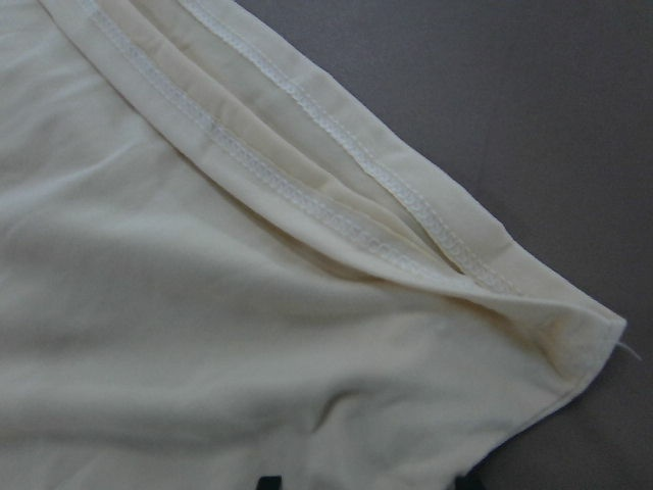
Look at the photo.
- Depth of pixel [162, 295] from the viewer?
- It's 6.8 inches away.
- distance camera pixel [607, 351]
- Looks like 6.2 inches.
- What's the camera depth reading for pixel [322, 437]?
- 6.2 inches from the camera.
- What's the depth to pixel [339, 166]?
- I'd estimate 7.3 inches.
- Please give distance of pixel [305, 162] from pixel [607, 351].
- Roughly 5.0 inches.
